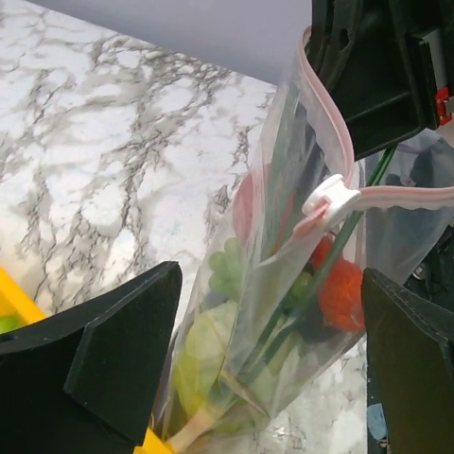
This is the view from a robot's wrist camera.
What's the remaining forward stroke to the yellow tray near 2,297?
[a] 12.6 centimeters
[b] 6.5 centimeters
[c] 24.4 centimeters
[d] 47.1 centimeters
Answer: [b]
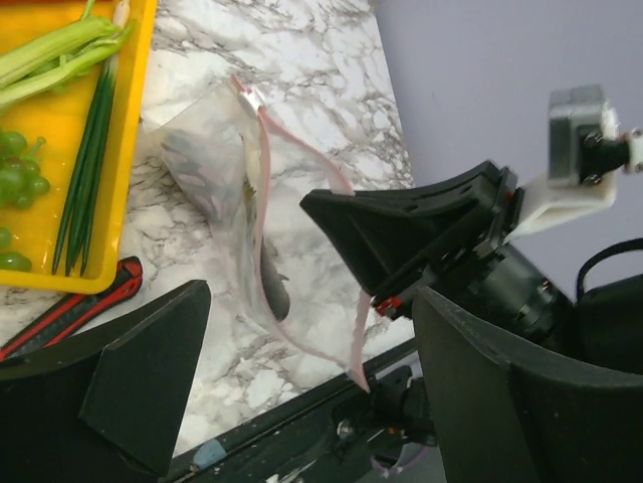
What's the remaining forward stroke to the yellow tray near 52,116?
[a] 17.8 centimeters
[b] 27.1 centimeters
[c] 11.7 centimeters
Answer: [b]
